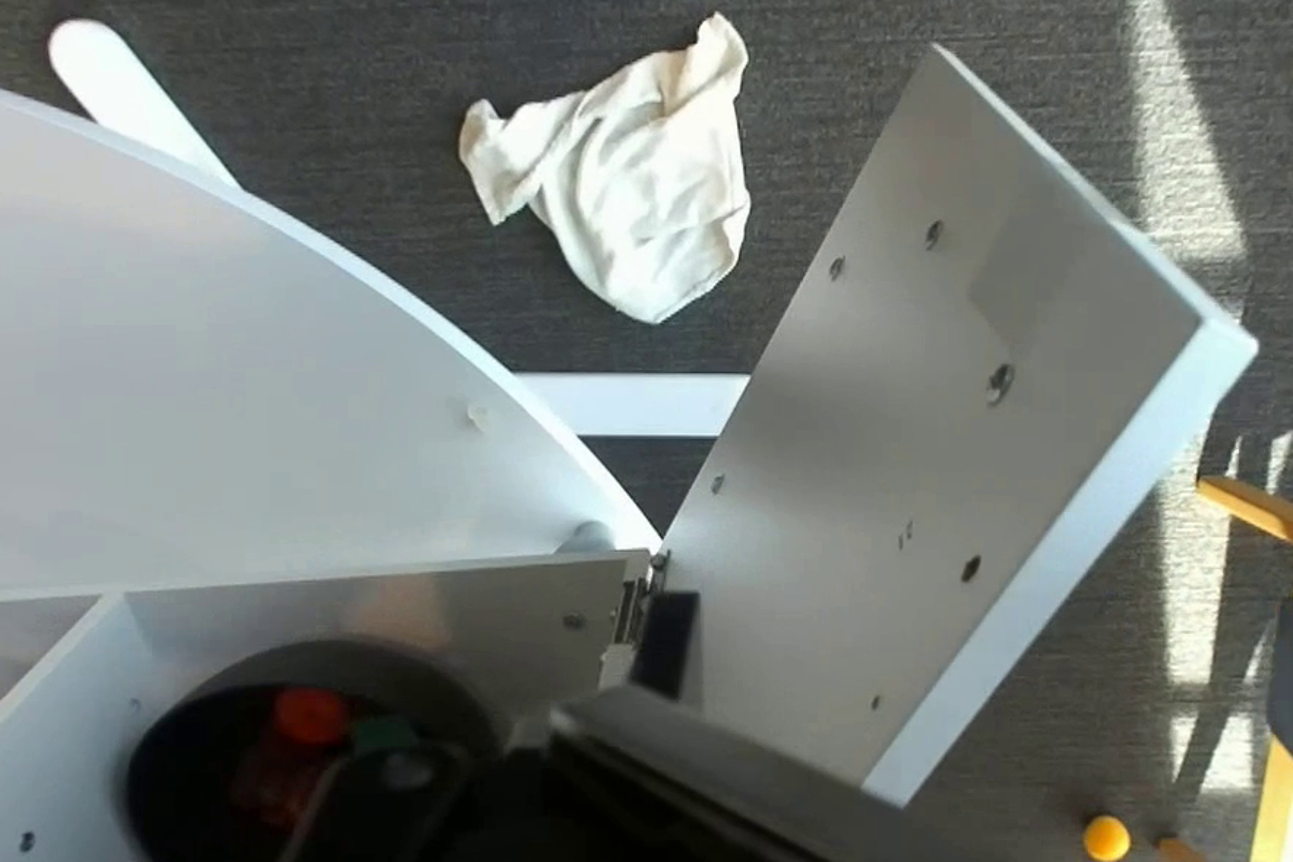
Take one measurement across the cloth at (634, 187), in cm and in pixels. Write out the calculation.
True span ≈ 28.1 cm
Endpoints: (597, 87), (679, 309)
Span in pixels = √((679 − 597)² + (309 − 87)²) = 237 px
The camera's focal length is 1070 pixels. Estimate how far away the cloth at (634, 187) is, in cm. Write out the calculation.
Depth = focal length × true span / span in pixels = 1070 × 28.1 / 237 = 126.9 cm
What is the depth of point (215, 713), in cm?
49.3
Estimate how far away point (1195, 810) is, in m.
2.02
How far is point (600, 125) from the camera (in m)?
1.26
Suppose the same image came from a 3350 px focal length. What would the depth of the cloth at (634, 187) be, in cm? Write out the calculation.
Depth = focal length × true span / span in pixels = 3350 × 28.1 / 237 = 397.2 cm
